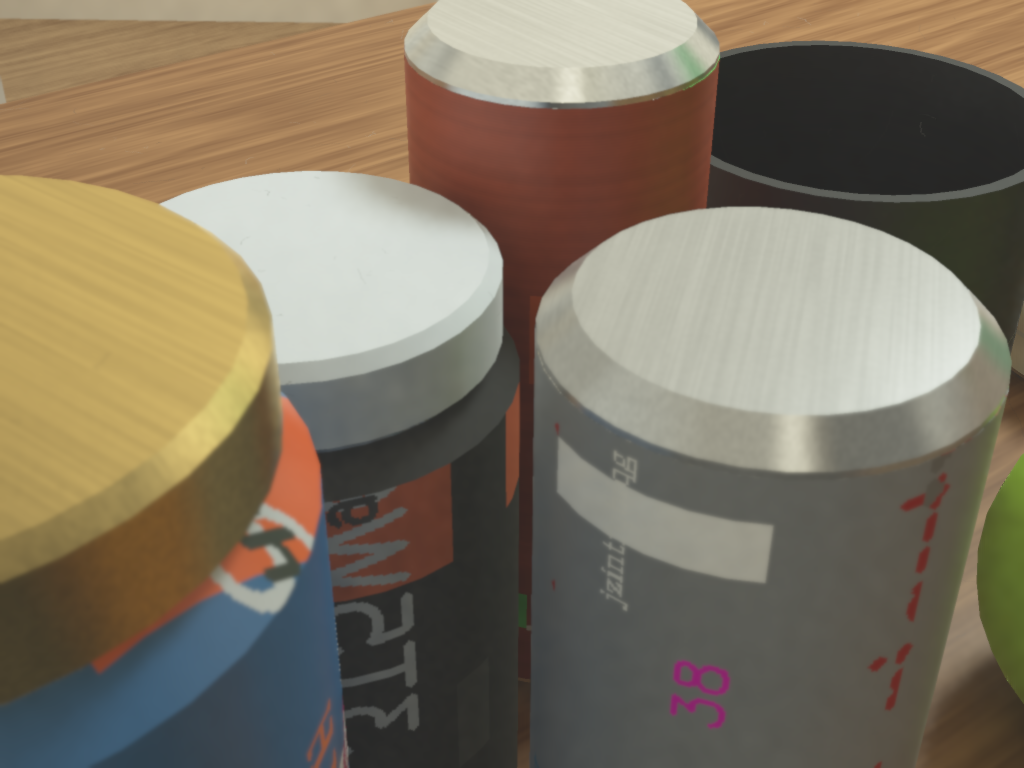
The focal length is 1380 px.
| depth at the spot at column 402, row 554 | 0.198 m |
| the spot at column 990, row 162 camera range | 0.324 m |
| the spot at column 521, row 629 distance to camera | 0.274 m |
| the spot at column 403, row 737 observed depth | 0.218 m |
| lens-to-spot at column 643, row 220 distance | 0.226 m |
